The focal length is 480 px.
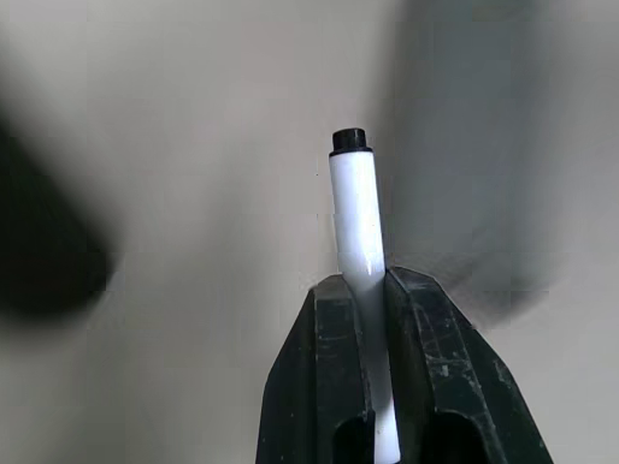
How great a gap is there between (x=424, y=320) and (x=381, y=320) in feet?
0.064

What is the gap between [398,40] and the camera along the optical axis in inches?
8.83

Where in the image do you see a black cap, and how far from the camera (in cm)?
[349,141], 9.7 cm

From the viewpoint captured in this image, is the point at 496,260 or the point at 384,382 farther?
the point at 496,260

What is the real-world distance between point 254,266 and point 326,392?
128mm

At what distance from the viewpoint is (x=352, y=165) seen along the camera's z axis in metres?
0.095

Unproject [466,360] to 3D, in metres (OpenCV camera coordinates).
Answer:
(0.022, 0.018, 0.066)

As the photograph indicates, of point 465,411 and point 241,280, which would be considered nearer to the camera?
point 465,411

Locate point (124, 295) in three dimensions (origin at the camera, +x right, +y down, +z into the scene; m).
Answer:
(-0.072, 0.025, 0.187)

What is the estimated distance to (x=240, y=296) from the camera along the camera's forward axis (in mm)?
183

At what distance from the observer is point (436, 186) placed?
0.194m

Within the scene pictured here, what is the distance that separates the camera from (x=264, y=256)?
188 millimetres

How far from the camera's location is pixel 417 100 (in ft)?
0.686

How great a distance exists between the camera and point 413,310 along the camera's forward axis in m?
0.076

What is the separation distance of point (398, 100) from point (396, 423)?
0.532 feet

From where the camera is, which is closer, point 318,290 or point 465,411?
point 465,411

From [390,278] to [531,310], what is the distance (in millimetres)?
113

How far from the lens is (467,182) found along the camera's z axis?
0.196 meters
